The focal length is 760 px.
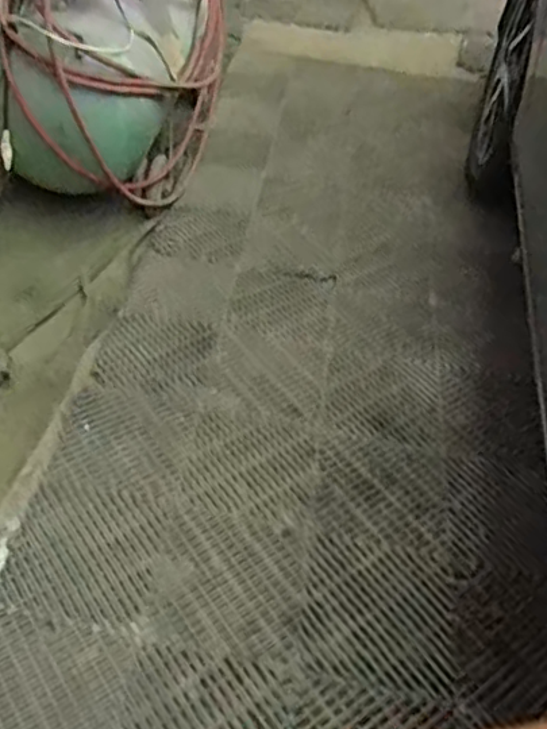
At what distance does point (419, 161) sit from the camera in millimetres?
1792

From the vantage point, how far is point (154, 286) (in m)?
1.41

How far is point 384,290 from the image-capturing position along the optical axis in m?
1.47

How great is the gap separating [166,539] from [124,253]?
63.2cm

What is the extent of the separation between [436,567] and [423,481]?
13.0 cm

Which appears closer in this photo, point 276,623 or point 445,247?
point 276,623

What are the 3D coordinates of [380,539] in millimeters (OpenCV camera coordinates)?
(150, 247, 1106)

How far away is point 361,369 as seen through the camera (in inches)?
51.99

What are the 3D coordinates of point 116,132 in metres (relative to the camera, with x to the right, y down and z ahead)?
(-0.277, -0.410, 1.300)

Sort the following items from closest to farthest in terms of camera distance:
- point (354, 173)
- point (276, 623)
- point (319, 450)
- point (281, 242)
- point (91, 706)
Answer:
point (91, 706)
point (276, 623)
point (319, 450)
point (281, 242)
point (354, 173)

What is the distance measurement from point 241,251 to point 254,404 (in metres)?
0.40

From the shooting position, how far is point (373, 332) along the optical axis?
4.577 ft

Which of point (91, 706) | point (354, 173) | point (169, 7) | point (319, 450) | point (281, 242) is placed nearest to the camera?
point (91, 706)

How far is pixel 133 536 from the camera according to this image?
1041 millimetres

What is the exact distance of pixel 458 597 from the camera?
1.09 m

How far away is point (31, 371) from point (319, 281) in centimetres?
57.8

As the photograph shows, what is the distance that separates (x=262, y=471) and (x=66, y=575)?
318mm

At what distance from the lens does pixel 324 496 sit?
1139mm

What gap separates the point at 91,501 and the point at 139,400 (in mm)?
211

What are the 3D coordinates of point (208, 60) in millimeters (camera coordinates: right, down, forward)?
(-135, -640, 1544)

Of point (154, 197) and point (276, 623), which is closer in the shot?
point (276, 623)

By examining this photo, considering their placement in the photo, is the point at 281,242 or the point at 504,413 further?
the point at 281,242

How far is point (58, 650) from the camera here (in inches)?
36.91
